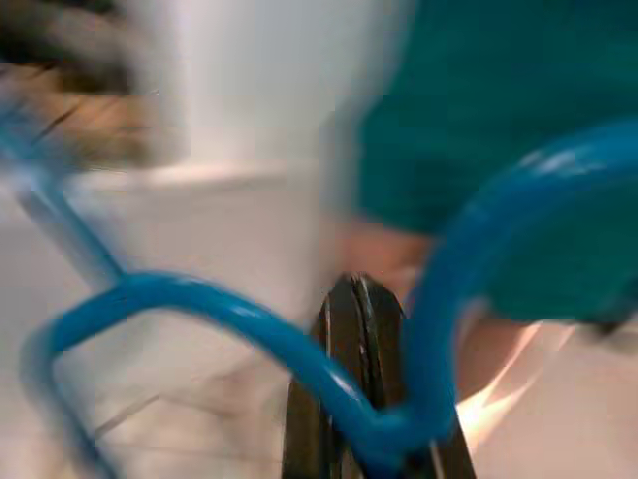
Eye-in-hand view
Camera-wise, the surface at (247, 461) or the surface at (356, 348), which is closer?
surface at (356, 348)
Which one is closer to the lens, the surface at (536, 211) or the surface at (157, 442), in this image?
surface at (536, 211)
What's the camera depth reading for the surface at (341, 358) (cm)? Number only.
7.6
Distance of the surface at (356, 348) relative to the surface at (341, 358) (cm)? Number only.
0.3
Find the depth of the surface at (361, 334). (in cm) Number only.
7.9
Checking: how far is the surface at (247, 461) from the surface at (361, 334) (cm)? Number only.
87.4
